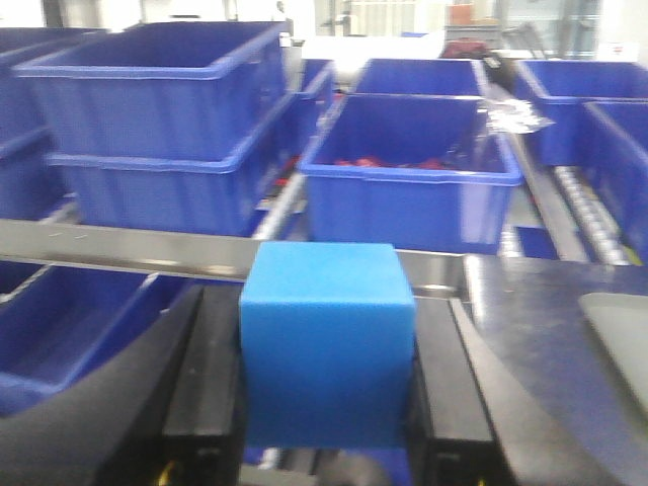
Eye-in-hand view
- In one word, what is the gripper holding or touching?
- Block
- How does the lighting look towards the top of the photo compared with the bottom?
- The top is brightly lit, with some areas washed out, while the bottom is darker.
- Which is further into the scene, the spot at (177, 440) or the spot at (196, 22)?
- The spot at (196, 22) is farther.
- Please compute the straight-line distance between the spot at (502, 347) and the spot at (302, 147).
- It's about 81.6 cm.
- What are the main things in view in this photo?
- Blue bins, metal rails, gripper fingers, a light blue block
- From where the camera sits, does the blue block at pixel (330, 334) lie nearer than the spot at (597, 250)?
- yep
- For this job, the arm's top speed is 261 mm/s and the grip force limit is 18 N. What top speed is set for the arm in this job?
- The arm's top speed is set to 261 mm/s.
